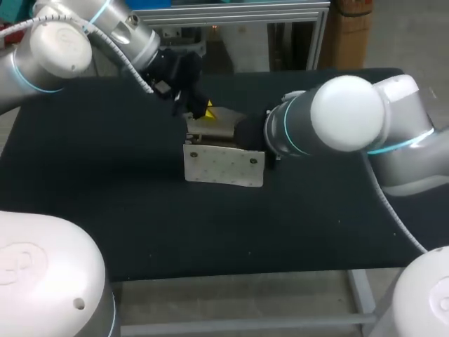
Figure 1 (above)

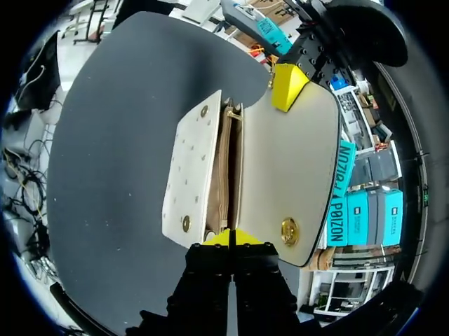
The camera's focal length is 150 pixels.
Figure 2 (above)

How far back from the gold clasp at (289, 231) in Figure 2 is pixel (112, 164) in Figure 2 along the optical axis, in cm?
Approximately 8.2 centimetres.
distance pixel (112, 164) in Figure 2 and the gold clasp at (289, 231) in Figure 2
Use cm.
Approximately 24.2 centimetres.
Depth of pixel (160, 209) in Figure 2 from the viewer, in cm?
Approximately 21.3 centimetres.
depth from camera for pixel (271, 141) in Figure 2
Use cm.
Approximately 11.9 centimetres.
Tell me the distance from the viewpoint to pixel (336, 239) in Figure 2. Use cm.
Approximately 74.4 centimetres.
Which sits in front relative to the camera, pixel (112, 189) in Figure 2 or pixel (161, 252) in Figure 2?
Pixel (112, 189) in Figure 2.
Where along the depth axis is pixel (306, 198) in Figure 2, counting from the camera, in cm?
Approximately 8.5 centimetres.
